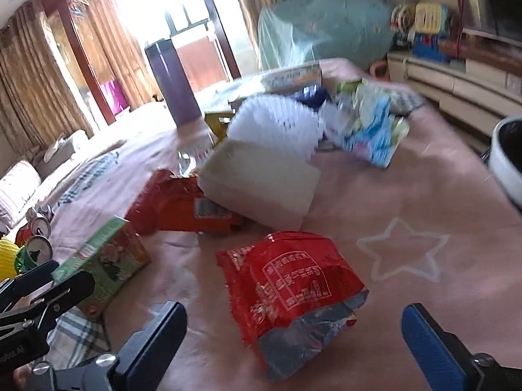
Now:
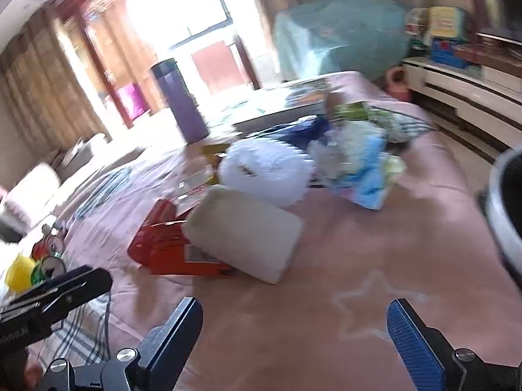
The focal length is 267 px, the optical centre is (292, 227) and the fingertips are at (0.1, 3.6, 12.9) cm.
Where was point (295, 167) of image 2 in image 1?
[307, 123]
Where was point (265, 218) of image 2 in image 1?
[283, 166]
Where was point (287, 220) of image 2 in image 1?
[306, 169]
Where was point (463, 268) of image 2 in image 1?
[478, 212]
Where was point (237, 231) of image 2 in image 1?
[256, 179]
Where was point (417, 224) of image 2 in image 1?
[427, 177]
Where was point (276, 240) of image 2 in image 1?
[296, 188]
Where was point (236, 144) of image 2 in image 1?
[247, 101]
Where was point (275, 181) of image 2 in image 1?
[289, 135]
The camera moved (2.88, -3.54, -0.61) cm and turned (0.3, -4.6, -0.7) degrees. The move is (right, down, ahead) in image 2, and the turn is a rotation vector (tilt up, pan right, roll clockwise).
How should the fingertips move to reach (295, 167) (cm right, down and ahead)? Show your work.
Same point in image 1: (307, 123)
Lens distortion: too large to triangulate
Depth ≈ 21.7 cm
Right of the camera = (x − centre x) × depth ÷ focal length = (295 − 292) × 21.7 ÷ 267 = 0.2 cm
Down from the camera = (y − centre y) × depth ÷ focal length = (167 − 227) × 21.7 ÷ 267 = -4.9 cm
Offset = (right, down, depth) − fingertips = (0.2, -4.9, 21.7) − (0.1, 3.6, 12.9) = (0.1, -8.5, 8.8) cm
Is that point where the fingertips would close? no
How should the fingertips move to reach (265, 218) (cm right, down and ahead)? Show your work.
Same point in image 1: (283, 166)
Lens distortion: small
Without the rotation = (283, 166) rotated by (-0.3, 4.6, 0.7) degrees = (305, 167)
Shift in y = 167 − 218 = -51 px
Pixels from centre = 167 − 227 = -60 px
Depth = (focal length × move down − pixels from centre × move ahead) ÷ shift = (267 × (-3.54) − (-60) × (-0.61)) ÷ (-51) = (-945.18 − 36.6) ÷ (-51) = -981.78 ÷ (-51) = 19.3 cm
Right of the camera = (x − centre x) × depth ÷ focal length = (265 − 292) × 19.3 ÷ 267 = -2.0 cm
Down from the camera = (y − centre y) × depth ÷ focal length = (218 − 227) × 19.3 ÷ 267 = -0.7 cm
Offset = (right, down, depth) − fingertips = (-2.0, -0.7, 19.3) − (0.1, 3.6, 12.9) = (-2.1, -4.3, 6.4) cm
Is that point where the fingertips would close? no
